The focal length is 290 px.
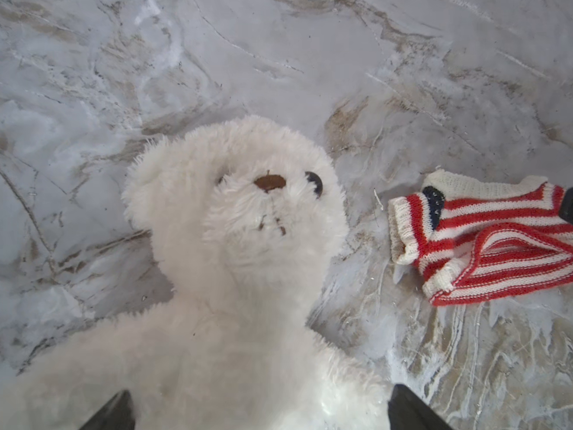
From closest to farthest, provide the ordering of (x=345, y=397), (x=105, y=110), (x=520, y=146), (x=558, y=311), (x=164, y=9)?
(x=345, y=397) < (x=105, y=110) < (x=164, y=9) < (x=558, y=311) < (x=520, y=146)

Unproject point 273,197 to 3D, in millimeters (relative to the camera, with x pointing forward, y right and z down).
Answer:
(131, -7, -7)

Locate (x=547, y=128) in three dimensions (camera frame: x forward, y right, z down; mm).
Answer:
(338, 268, -82)

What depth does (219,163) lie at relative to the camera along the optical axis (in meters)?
0.154

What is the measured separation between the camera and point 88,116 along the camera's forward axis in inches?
8.70

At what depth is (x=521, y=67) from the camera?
0.350m

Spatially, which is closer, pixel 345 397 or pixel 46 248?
pixel 345 397

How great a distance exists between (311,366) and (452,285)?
5.30 inches

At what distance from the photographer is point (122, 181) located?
0.705 ft

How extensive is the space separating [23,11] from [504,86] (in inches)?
17.69

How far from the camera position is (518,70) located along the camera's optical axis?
1.142ft

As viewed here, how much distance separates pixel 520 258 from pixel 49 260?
387 millimetres

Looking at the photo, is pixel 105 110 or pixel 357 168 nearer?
pixel 105 110

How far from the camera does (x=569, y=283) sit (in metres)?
0.297

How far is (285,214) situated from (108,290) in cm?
14.9

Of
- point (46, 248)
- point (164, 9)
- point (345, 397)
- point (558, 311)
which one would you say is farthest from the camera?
point (558, 311)

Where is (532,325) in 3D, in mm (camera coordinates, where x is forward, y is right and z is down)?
(275, 219, 94)

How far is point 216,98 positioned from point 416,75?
0.653ft

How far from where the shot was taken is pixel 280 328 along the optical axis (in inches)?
5.48

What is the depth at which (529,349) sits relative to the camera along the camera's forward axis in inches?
10.54

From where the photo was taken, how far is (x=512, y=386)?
0.254 metres

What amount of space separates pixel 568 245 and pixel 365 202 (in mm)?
175

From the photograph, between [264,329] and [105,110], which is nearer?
[264,329]
